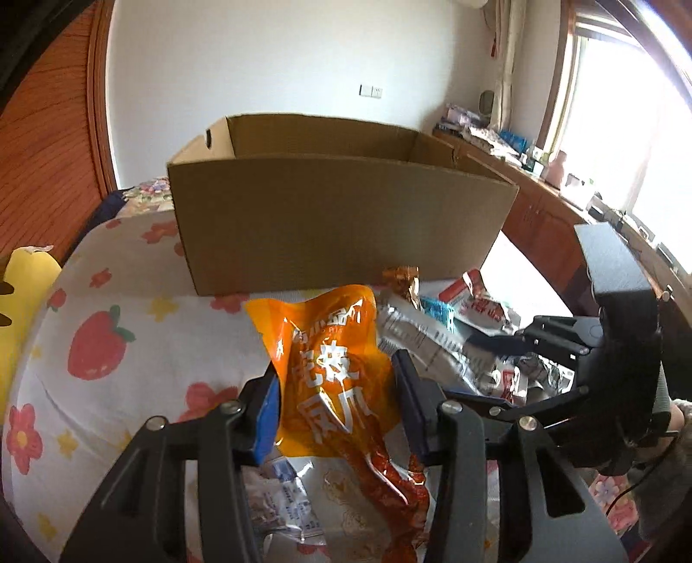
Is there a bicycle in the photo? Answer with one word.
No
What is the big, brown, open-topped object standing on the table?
It is a cardboard box.
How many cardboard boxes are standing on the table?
There is one cardboard box on the table.
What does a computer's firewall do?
Blocks unwanted network traffic
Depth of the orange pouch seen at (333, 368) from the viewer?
0.100 meters.
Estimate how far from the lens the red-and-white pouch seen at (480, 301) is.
0.232 meters.
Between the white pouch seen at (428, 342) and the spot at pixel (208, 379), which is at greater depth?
The white pouch seen at (428, 342).
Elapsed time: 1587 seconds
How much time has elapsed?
1587 seconds
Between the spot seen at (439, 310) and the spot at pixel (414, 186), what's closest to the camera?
The spot at pixel (414, 186).
